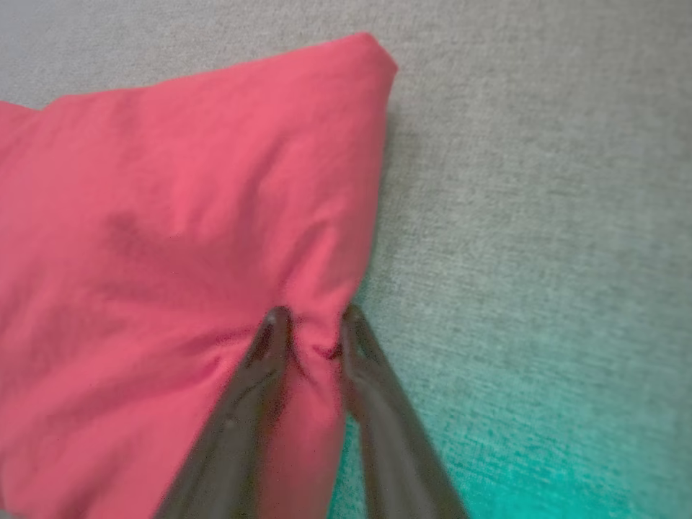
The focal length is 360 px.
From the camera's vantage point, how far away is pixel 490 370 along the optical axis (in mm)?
89

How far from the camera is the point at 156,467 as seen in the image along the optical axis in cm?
8.2

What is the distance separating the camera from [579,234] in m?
0.094

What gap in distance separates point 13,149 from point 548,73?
0.620ft

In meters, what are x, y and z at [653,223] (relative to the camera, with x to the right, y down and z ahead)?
(0.073, -0.009, 0.091)

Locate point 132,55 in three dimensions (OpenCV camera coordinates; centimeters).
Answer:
(-11.7, -11.2, 18.9)

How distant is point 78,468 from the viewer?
0.081 metres

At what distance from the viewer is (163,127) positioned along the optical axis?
10.6cm

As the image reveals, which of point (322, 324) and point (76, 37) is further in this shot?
point (76, 37)

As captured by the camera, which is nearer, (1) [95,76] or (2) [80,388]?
(2) [80,388]

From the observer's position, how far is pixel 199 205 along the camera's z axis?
0.092 m

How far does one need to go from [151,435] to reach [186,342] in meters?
0.025

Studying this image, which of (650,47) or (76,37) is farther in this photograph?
(76,37)

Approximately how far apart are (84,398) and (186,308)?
0.121ft

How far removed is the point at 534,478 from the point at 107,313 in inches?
4.55

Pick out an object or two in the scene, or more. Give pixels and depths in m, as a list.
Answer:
- garment (135, 253): 0.094 m

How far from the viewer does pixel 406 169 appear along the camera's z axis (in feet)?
0.373

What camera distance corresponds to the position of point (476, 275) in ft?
0.319
